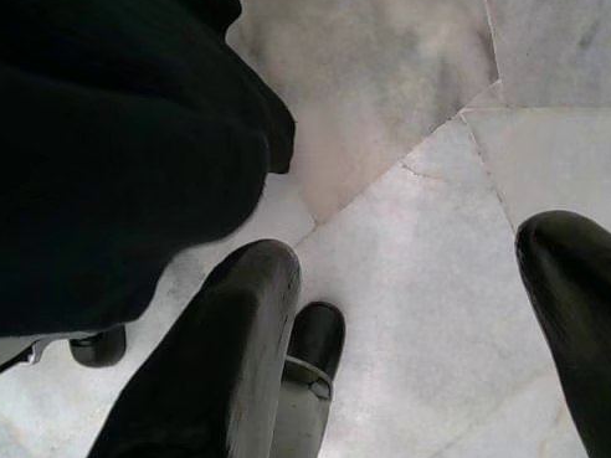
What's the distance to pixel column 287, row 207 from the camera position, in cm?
64 cm
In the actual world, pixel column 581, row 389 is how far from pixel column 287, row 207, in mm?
570 mm
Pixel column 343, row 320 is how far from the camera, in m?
0.62 m
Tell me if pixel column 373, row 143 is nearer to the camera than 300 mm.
no
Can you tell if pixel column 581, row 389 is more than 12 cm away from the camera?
no
